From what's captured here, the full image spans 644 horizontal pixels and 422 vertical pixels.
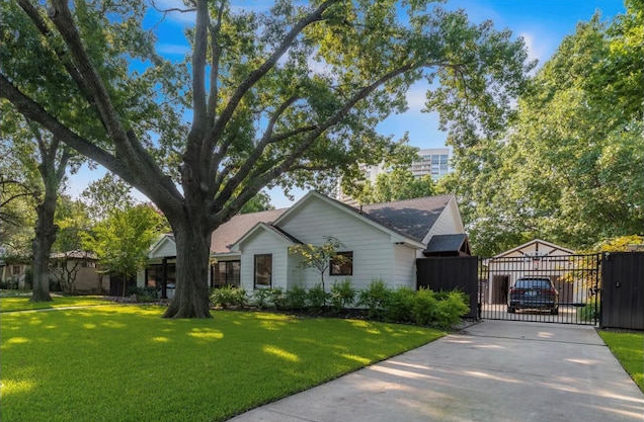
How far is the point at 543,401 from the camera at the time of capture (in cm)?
455

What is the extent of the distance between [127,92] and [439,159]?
40577mm

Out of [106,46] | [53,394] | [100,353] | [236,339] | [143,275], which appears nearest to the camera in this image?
[53,394]

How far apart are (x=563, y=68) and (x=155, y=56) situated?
1859 cm

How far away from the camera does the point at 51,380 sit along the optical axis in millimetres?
4837

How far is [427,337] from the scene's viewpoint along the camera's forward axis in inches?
350

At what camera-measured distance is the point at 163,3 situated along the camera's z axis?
39.5 feet

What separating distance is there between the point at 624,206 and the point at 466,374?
43.7ft

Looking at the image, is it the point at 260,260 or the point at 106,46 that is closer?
the point at 106,46

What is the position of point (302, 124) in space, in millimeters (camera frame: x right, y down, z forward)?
(-744, -3242, 14817)

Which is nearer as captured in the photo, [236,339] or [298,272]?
[236,339]

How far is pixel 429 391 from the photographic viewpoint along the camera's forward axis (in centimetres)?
488

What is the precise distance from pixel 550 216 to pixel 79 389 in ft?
71.9

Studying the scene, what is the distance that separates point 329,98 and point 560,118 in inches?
452

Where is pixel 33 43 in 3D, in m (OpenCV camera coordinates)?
(-6.26, -3.65, 8.54)

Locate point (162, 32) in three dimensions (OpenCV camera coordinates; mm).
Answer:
(-4974, -5557, 12266)

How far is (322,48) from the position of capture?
13.8m

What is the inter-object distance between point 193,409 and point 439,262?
10976mm

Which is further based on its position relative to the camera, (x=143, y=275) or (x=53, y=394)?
(x=143, y=275)

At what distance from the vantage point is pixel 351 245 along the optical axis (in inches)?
567

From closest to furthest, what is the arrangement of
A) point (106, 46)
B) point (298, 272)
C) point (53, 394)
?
point (53, 394), point (106, 46), point (298, 272)

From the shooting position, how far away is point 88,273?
28259 mm

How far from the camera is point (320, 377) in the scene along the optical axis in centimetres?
520
